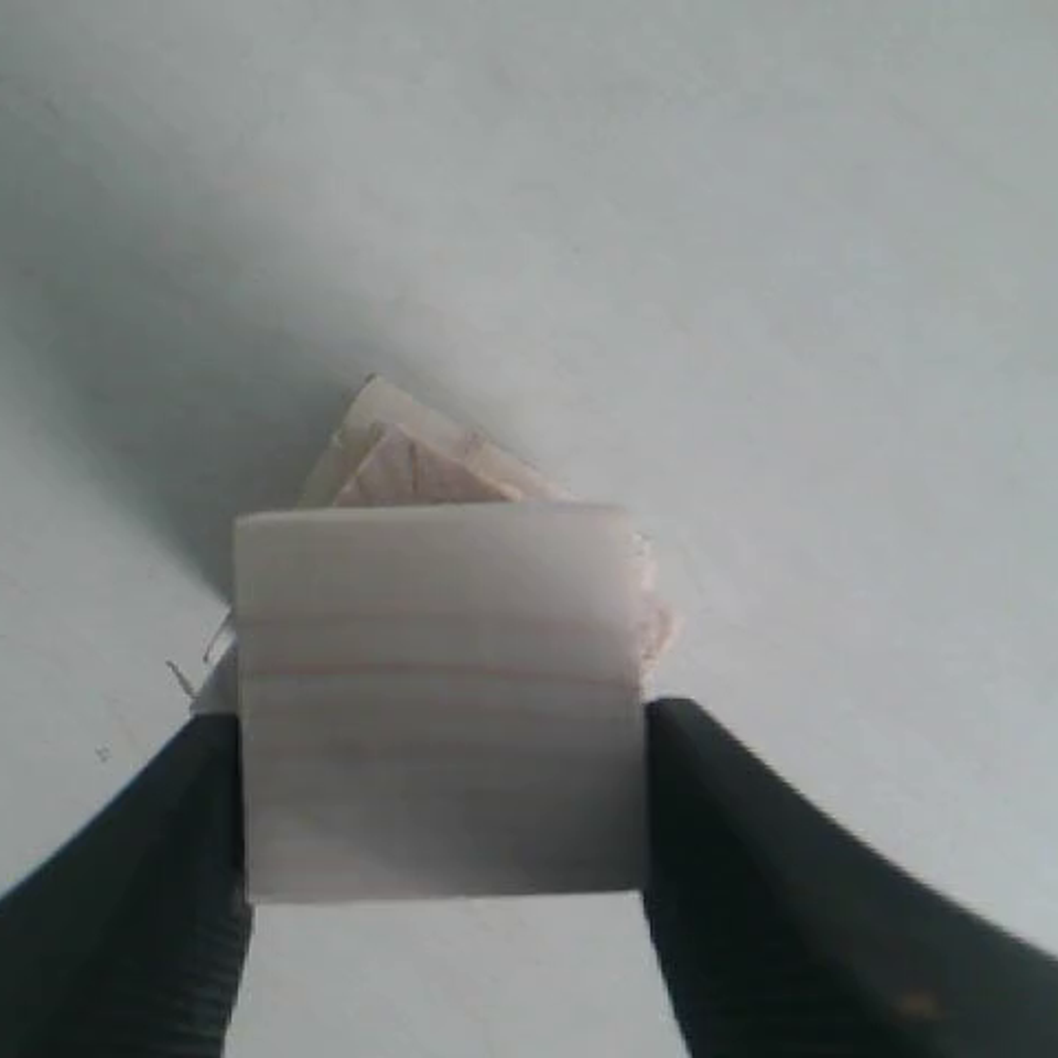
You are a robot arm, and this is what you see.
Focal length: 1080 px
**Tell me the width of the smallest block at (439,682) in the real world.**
~42mm.

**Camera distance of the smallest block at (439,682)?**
~112mm.

